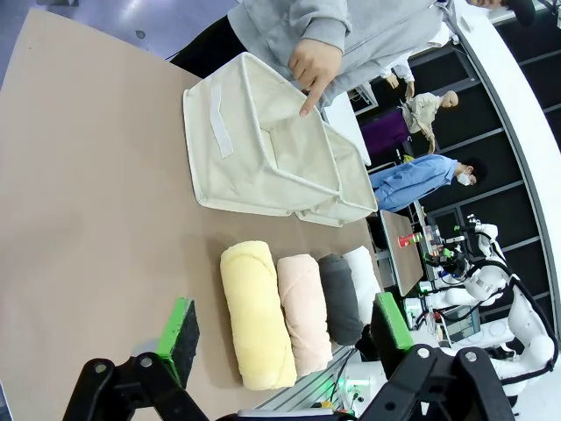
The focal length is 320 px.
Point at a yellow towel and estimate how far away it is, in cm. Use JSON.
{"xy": [261, 339], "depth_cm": 40.6}
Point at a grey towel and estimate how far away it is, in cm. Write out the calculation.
Pixel: (344, 322)
Endpoints: (335, 255), (347, 345)
Size in the image = √((347 - 335)² + (345 - 255)²) = 91 px
Physical size ≈ 20.8 cm
Distance = focal length · physical size / size in the image = 320 · 20.8 / 91 = 73.1 cm
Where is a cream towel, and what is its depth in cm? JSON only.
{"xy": [302, 300], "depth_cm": 54.3}
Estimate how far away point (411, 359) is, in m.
0.093
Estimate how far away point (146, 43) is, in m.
1.618
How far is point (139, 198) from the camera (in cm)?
38.1
